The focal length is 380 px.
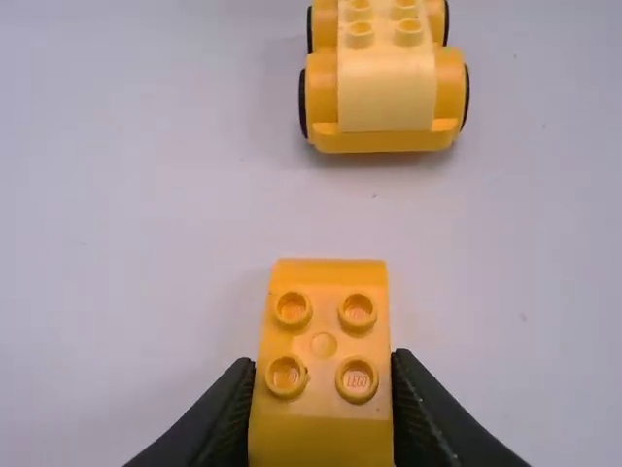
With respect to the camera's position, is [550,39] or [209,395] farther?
[550,39]

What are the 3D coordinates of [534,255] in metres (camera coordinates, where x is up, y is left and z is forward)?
(-0.006, -0.071, 0.124)

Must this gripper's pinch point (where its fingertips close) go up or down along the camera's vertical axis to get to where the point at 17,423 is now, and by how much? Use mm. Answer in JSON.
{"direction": "down", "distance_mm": 18}

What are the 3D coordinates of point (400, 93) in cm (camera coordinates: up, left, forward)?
(4.7, -2.7, 12.4)

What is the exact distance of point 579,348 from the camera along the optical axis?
107 millimetres

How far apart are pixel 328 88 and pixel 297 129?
0.037 metres

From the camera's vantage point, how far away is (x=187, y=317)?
0.120 m

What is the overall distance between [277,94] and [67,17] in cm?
16.4

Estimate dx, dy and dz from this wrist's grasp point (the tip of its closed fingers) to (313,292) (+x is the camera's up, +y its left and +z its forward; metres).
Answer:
(0.021, 0.002, 0.000)

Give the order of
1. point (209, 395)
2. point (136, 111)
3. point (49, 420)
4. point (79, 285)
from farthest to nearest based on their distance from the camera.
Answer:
point (136, 111)
point (79, 285)
point (49, 420)
point (209, 395)

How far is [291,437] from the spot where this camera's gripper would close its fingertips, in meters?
0.019

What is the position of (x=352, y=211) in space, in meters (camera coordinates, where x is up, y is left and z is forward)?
(0.009, -0.012, 0.138)

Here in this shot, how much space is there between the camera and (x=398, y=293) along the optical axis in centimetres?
12.0

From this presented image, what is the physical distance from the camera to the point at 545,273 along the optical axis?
0.120 metres

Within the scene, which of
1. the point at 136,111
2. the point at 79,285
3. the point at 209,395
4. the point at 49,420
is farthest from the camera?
the point at 136,111

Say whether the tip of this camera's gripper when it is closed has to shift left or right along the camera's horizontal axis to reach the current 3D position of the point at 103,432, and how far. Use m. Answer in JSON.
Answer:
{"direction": "left", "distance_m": 0.060}

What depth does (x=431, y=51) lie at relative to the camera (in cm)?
12.5

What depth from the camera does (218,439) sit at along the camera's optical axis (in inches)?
2.52

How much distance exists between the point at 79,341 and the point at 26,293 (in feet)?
0.099

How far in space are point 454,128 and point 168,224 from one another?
0.355ft

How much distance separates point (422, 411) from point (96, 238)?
12.8 centimetres

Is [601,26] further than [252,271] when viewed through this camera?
Yes

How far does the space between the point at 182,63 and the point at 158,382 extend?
162 mm

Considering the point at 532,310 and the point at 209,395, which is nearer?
the point at 209,395

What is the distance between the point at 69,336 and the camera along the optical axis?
0.119 m

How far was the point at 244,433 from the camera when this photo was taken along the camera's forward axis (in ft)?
0.273

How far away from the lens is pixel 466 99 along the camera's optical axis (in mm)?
134
